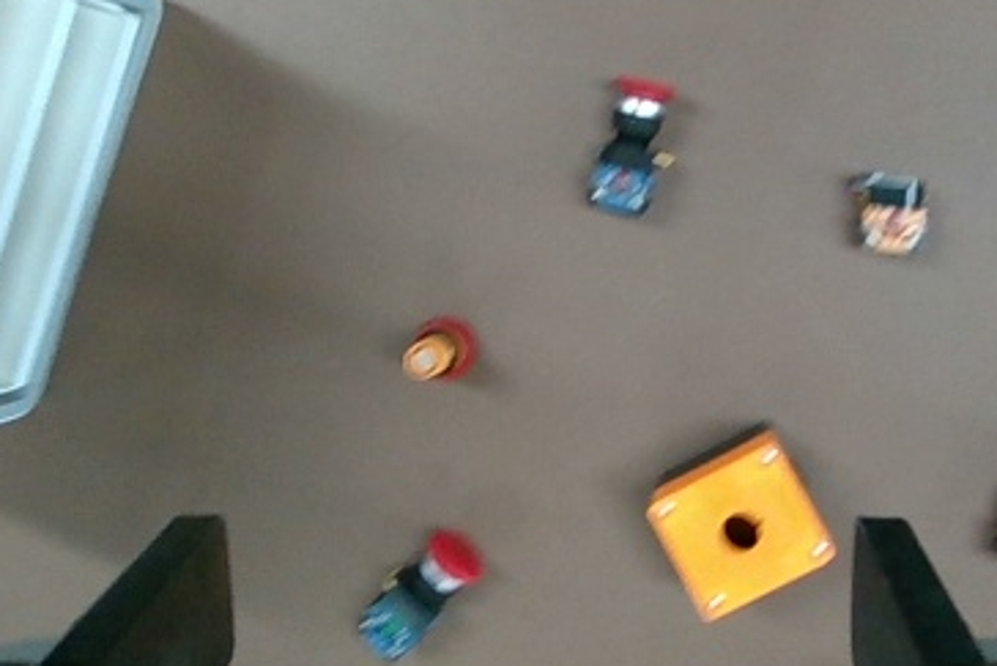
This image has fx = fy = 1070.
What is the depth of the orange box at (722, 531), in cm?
59.0
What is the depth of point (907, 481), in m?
0.628
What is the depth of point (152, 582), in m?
0.130
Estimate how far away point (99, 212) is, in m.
0.676
